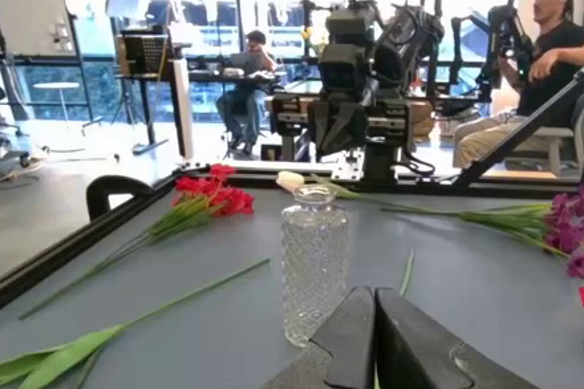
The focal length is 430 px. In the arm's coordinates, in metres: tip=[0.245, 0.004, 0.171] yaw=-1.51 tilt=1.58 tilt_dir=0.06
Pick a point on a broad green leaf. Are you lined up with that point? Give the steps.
Broad green leaf: at (73, 353)
Where the gripper would land, going straight down: below the picture
Offset right in the picture: about -0.213 m
Offset up in the picture: about 0.189 m
Picture right, in the arm's axes = (cos(yaw), sin(yaw)) = (cos(-1.51), sin(-1.51)) = (0.061, -0.998)
Picture up, in the arm's axes = (-sin(yaw), cos(yaw)) = (0.998, 0.061)
Move = offset right * picture right + offset up * picture up = -0.213 * (0.061, -0.998) + 0.189 * (0.998, 0.061) = (0.176, 0.224) m
Goal = tip + move = (0.245, 0.004) + (0.176, 0.224) = (0.421, 0.228) m
Distance to move = sqrt(0.176^2 + 0.224^2) = 0.285 m
Lined up (within 0.02 m)? 0.285 >= 0.02, so no
